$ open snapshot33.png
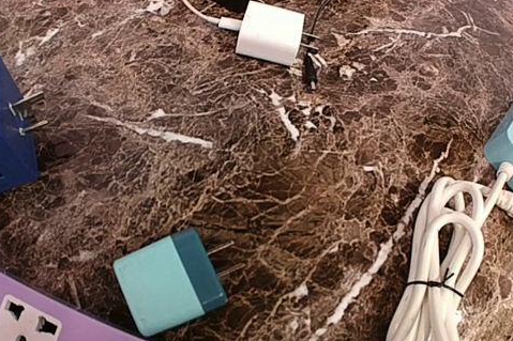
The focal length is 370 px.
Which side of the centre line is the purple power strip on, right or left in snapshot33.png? Left
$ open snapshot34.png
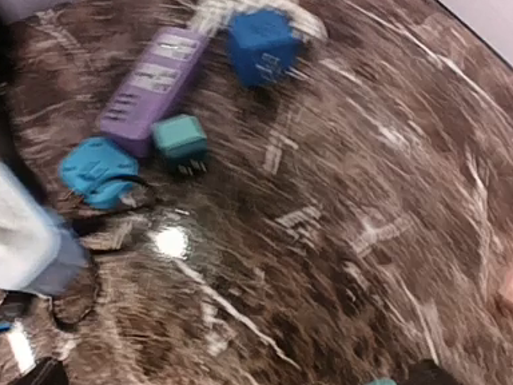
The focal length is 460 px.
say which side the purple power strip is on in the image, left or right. Left
